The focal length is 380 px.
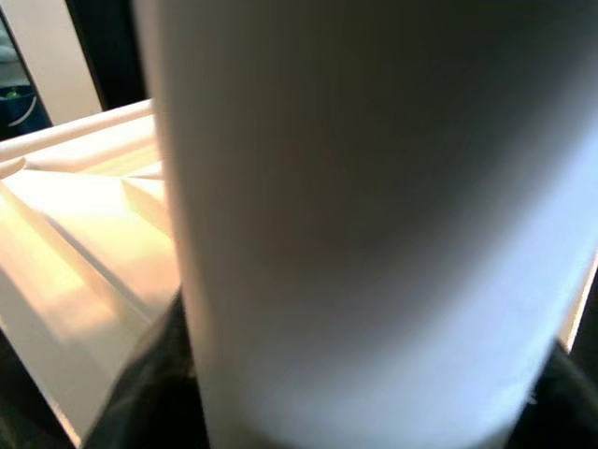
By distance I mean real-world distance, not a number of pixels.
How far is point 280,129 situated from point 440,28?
0.020 metres

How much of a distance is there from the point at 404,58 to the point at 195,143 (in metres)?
0.029

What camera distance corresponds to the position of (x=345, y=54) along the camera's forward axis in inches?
1.67

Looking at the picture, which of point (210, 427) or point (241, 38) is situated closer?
point (241, 38)

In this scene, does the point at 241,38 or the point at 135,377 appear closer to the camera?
the point at 241,38

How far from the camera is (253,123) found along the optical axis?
0.044 metres

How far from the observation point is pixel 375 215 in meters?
0.048

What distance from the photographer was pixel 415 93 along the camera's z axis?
0.041 m

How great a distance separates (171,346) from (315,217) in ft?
0.118

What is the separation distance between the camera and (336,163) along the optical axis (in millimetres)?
46

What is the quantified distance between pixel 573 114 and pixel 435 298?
28 mm

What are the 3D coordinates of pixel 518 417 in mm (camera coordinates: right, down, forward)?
(36, 33, 61)

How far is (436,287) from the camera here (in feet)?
0.168

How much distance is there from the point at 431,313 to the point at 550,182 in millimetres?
23

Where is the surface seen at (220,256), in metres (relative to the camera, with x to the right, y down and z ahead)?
(-0.011, 0.005, 0.054)

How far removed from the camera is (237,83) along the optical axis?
0.043 metres

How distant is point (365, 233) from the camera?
0.049 meters

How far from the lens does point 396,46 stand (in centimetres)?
4.0

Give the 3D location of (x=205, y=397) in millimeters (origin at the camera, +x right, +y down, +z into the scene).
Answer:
(-16, 30, 63)
